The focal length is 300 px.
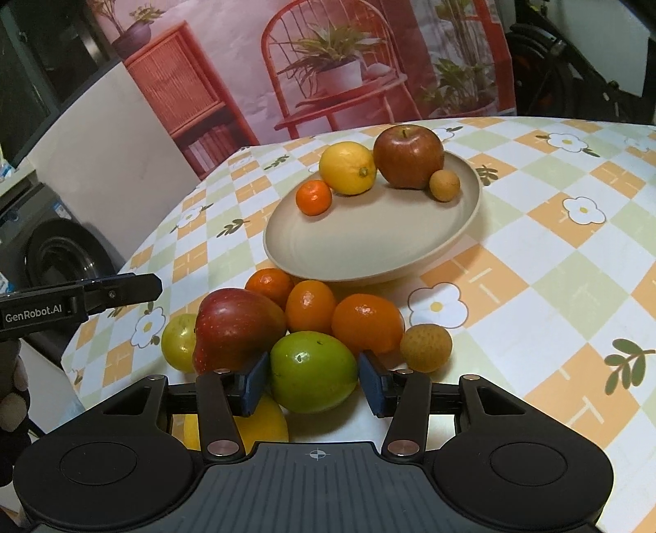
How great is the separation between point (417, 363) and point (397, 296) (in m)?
0.063

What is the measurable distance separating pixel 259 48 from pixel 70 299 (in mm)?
847

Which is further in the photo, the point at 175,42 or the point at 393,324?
the point at 175,42

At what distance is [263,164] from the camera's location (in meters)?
0.500

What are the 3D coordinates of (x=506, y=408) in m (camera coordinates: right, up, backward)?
(0.054, -0.034, -0.068)

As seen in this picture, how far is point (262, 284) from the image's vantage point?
21.4cm

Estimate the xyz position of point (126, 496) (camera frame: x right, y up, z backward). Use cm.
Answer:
(-3.3, -3.7, -3.7)

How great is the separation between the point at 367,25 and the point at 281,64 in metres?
0.295

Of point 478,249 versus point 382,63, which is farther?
point 382,63

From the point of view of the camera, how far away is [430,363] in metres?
0.148

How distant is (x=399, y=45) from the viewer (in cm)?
70.9

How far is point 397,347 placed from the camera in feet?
0.564

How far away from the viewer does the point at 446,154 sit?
0.826 feet

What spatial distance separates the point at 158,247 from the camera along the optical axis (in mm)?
447

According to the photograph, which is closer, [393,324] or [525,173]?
[393,324]

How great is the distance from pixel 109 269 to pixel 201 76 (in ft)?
2.830

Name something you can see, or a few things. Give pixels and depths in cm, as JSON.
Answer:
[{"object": "yellow-green fruit", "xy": [178, 342], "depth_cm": 20.7}, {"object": "mandarin", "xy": [314, 197], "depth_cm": 29.0}, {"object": "beige plate", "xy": [369, 242], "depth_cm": 24.6}, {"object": "yellow fruit", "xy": [263, 427], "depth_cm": 12.3}, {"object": "small brown fruit", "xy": [444, 185], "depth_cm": 22.8}, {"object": "lemon", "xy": [347, 167], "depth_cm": 26.7}]

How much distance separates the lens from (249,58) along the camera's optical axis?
661mm
